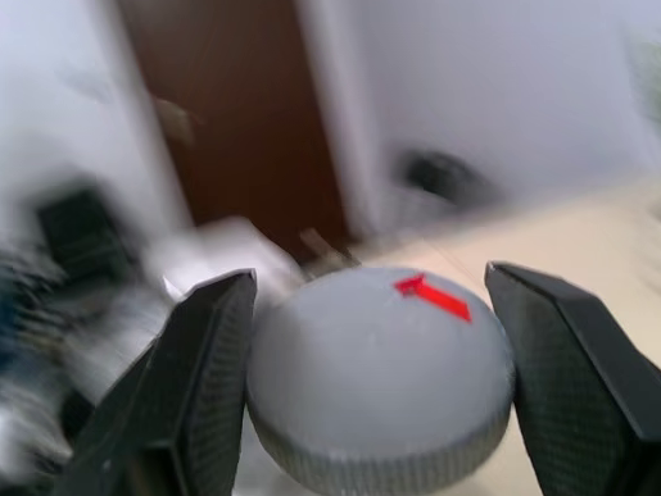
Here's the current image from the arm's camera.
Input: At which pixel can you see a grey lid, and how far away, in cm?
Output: 376,382, 7.9 cm
